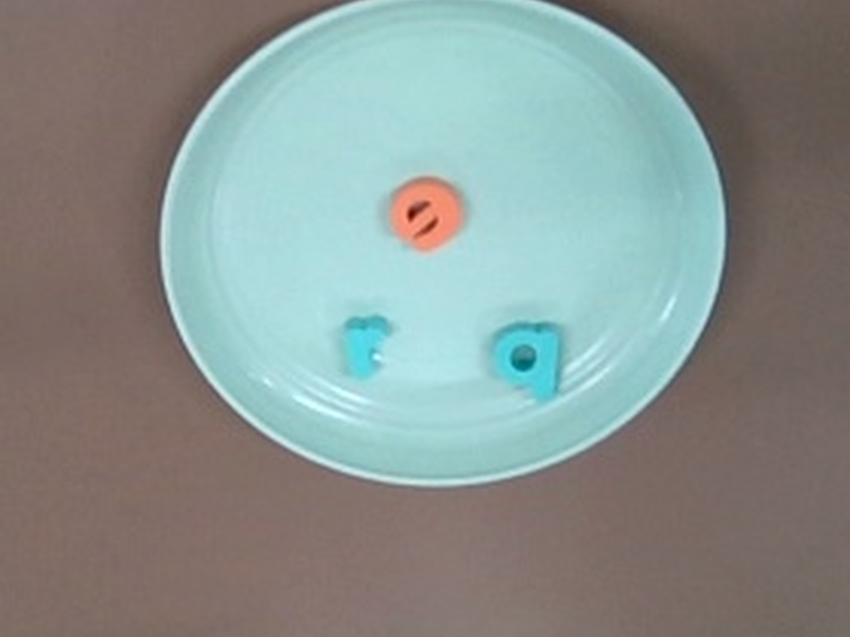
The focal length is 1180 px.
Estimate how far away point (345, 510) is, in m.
0.52
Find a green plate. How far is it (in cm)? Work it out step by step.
Pixel: (293, 150)
Edges: (159, 237), (726, 237)
Span in the image = 726 - 159 = 567 px
Actual span ≈ 19.8 cm
Depth = focal length * actual span / span in the image = 1180 * 19.8 / 567 = 41.2 cm
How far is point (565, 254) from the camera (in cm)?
43.8
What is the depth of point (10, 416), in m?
0.51
